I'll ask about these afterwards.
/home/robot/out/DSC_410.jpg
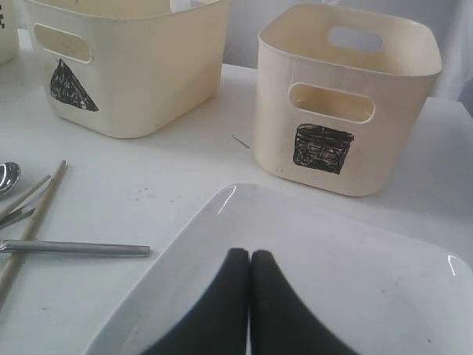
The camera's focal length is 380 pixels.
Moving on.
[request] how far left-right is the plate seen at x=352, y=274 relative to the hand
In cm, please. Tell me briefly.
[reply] Best guess: 9 cm to the right.
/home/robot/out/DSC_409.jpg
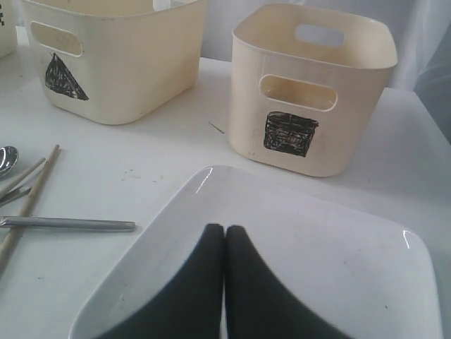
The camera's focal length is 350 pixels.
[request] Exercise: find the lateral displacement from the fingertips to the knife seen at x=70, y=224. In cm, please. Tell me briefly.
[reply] Should be 14 cm to the left.
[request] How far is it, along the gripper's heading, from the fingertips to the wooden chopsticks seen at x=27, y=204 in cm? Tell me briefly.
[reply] 20 cm from the fingertips.
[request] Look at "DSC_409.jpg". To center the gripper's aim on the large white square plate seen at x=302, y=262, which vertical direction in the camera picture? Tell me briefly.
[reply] Direction: down.
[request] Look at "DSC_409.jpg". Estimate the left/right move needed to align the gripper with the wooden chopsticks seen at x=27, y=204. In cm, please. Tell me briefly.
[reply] 19 cm to the left.
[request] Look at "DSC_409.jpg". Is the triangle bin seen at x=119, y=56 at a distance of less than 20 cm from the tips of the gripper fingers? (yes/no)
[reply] No.
